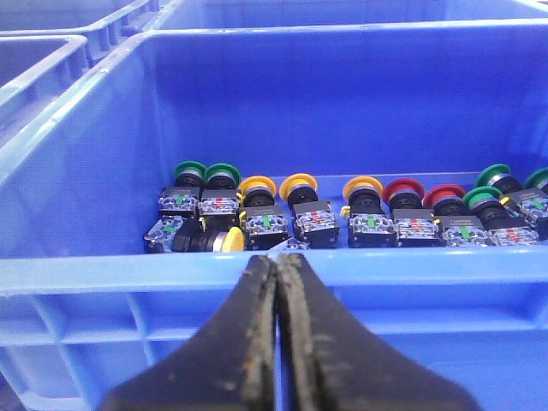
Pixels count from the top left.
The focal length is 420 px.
Which is nearer in depth, point (506, 361) or point (402, 294)? point (402, 294)
does point (228, 145) sit further than 30 centimeters away from the lens yep
Point (87, 194): less than 50 centimeters from camera? yep
Taking depth into account, what's the distance between point (506, 361) and point (500, 326) (centimetres)? Digits only. 3.1
Okay, point (82, 128) versus point (466, 351): which one's closer to the camera? point (466, 351)
